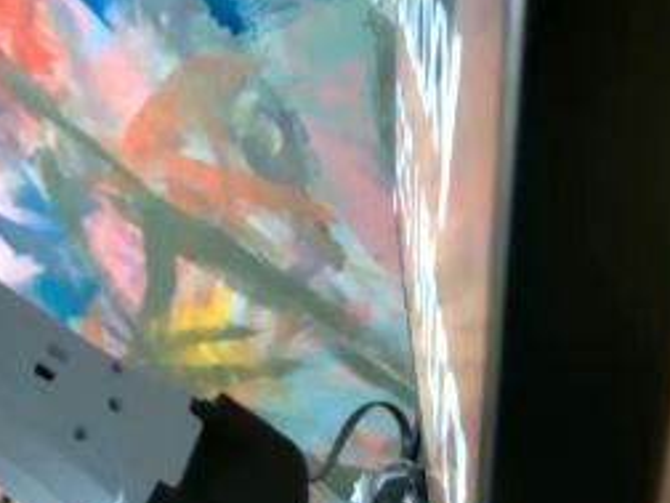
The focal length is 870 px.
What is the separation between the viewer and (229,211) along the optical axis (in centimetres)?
113.8

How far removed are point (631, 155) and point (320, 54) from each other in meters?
0.911

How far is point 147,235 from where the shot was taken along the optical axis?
4.024ft

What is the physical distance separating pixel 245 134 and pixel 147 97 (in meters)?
0.126

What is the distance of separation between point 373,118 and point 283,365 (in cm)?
49.6

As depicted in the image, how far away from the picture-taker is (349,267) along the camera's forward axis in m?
1.134

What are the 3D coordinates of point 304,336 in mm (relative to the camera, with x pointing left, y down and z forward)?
(39, 121, 1261)

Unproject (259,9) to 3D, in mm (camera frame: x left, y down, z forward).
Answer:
(78, -256, 916)

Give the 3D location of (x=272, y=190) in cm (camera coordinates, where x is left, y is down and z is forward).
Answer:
(7.4, -7.7, 108.8)

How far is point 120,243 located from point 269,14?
1.566 ft

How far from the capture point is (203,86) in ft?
3.325

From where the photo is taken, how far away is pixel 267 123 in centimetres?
101.8

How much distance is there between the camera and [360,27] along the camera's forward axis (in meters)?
0.888

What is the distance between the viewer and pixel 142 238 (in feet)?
4.052

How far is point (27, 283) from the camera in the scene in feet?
4.595

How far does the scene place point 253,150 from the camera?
105.6cm
